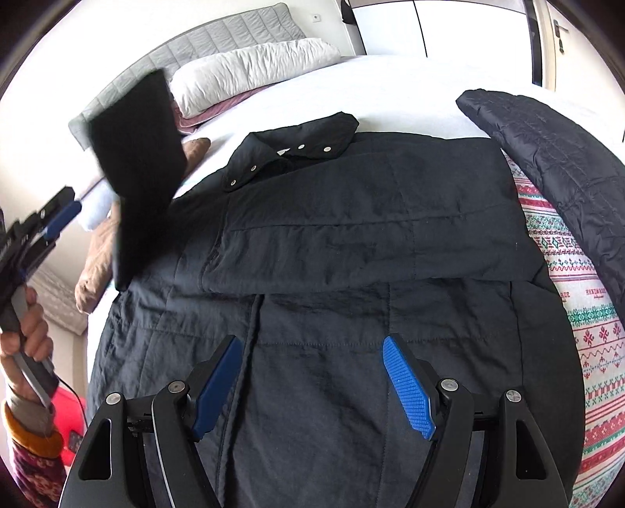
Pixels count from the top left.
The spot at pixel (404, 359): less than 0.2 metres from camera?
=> yes
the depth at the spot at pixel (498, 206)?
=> roughly 0.158 metres
